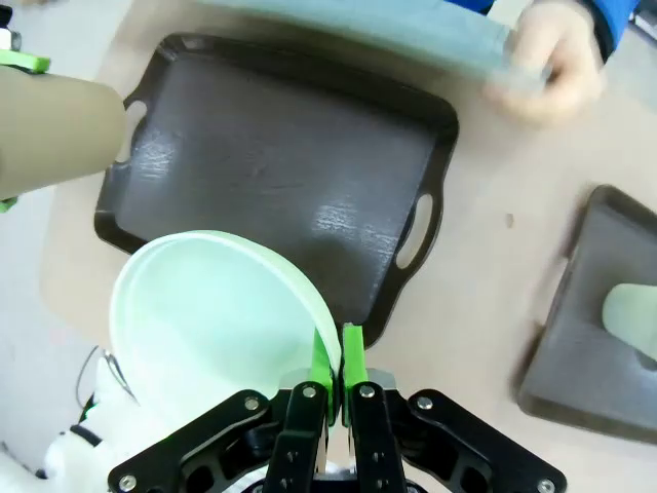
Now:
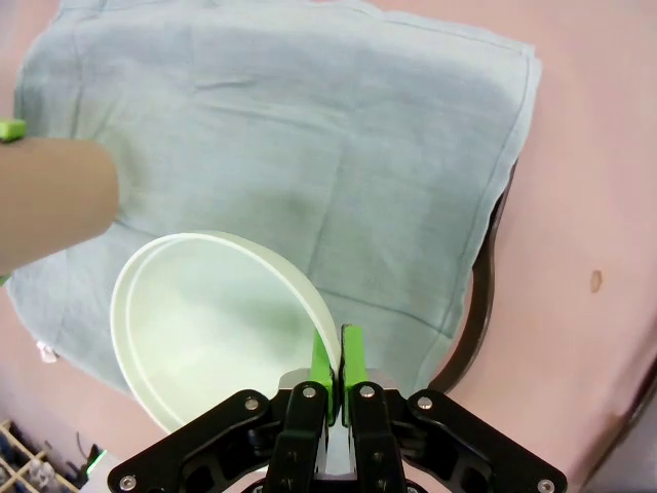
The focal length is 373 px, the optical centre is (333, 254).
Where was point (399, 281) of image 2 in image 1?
[391, 205]
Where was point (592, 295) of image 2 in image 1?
[508, 229]
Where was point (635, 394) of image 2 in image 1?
[552, 309]
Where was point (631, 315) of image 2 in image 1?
[537, 247]
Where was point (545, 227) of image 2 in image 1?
[475, 185]
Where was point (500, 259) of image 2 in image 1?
[449, 201]
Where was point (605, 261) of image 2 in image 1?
[514, 209]
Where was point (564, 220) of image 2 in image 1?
[486, 182]
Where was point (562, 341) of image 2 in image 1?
[490, 258]
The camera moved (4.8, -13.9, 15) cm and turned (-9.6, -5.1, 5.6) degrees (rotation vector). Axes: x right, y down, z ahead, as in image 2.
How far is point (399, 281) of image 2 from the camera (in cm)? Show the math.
In image 1: (391, 205)
Lens distortion: small
With the camera's turn undone = (391, 205) rotated by (9.6, 5.1, -5.6) degrees = (420, 130)
Shift in y = 130 − 281 = -151 px
Pixels from centre = 130 − 254 = -124 px
Depth = (focal length × move down − pixels from centre × move ahead) / shift = (373 × (-13.9) − (-124) × 15) / (-151) = (-5184.7 − (-1860)) / (-151) = -3324.7 / (-151) = 22.0 cm
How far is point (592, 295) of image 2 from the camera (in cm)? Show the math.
In image 1: (508, 229)
Lens distortion: too large to triangulate
Depth ≈ 21.0 cm
